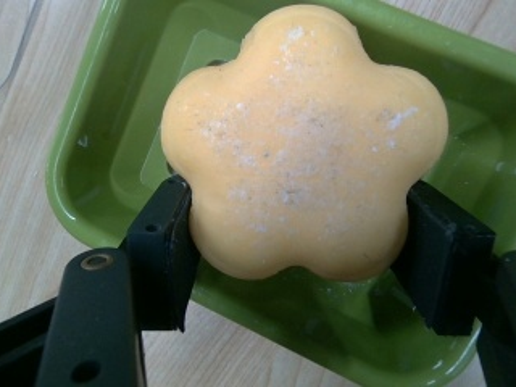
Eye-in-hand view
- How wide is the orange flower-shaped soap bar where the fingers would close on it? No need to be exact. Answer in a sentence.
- The real-world width of the orange flower-shaped soap bar is close to 5 centimetres.
